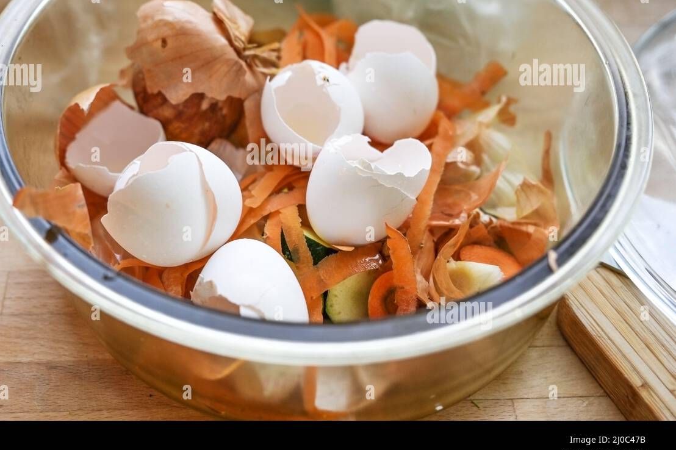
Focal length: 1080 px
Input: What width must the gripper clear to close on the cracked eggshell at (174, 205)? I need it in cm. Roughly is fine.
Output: 5 cm
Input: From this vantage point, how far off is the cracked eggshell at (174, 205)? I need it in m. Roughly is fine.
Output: 0.36 m
